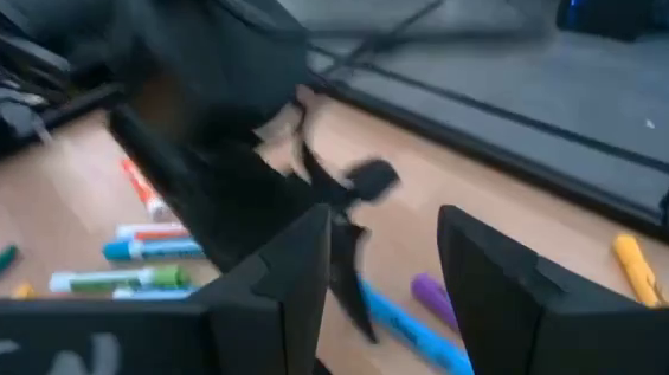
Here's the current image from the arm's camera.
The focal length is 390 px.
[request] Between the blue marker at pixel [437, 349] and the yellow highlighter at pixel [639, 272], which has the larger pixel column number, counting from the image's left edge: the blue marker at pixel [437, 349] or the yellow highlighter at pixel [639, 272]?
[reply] the yellow highlighter
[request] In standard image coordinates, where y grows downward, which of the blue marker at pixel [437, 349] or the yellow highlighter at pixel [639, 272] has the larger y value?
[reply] the blue marker
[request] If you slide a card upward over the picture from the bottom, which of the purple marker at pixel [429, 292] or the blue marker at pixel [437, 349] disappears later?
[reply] the purple marker
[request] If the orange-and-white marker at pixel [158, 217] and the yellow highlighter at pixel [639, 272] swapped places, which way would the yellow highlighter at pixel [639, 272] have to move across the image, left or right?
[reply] left
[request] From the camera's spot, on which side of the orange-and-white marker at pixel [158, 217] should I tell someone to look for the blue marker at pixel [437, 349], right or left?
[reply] right
